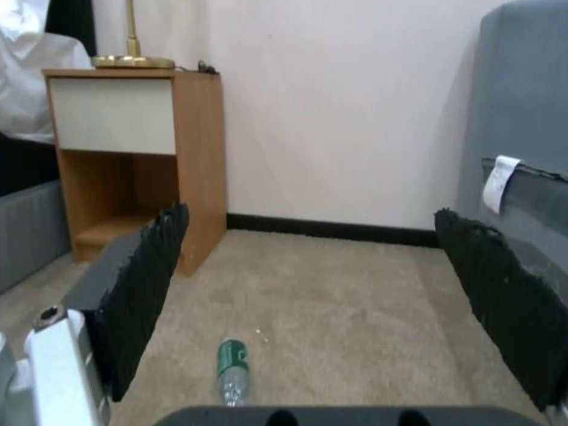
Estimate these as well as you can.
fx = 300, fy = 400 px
1. What's the depth to point (347, 149), in inches?
40.8 in
2. What's the depth to the small green bottle at (232, 367), in inches?
20.1 in
3. What's the depth to point (548, 65), in inches?
29.4 in
4. What's the depth to point (293, 120), in inches?
41.5 in
5. What's the depth to point (194, 287), in inches?
32.8 in
